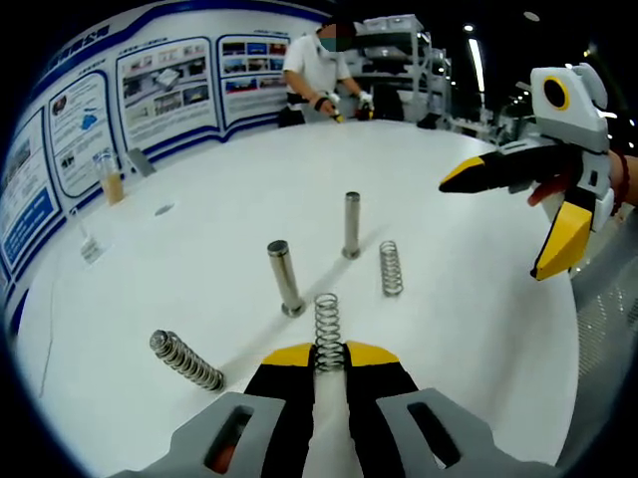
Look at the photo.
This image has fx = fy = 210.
Which of the surface at <310, 283> or the surface at <341, 142> is the shorter distance from the camera? The surface at <310, 283>
how far away is the surface at <372, 339> from the surface at <310, 283>
Roughly is fine. Spell it out. Three inches
Length of the straight line joining the surface at <341, 142> and the surface at <421, 78>? Roughly is fine. Spell it out. Eighty-three inches
Guess how far the surface at <372, 339> is from the lens. Roughly is fine. Spell it out. Five inches
